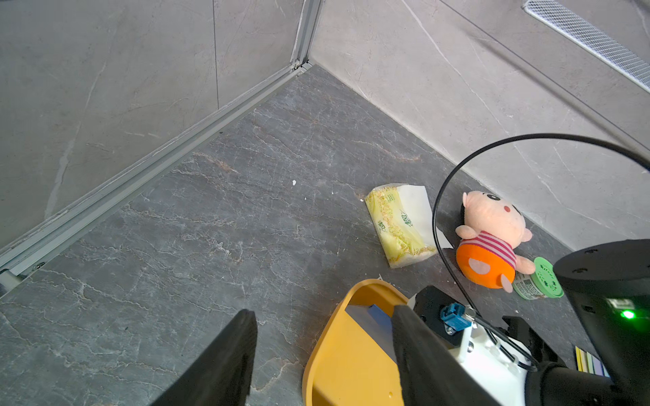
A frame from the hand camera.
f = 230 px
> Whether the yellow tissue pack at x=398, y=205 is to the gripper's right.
yep
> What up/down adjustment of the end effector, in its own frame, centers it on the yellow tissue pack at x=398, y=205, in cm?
10.3 centimeters down
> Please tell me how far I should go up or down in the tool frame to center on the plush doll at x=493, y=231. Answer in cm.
15.1 centimeters down
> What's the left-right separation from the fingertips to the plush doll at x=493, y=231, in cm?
29.9 centimeters to the right
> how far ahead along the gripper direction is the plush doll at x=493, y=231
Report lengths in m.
0.269 meters
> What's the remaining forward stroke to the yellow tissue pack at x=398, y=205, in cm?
27.6 centimeters
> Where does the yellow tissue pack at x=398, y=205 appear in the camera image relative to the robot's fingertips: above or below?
above
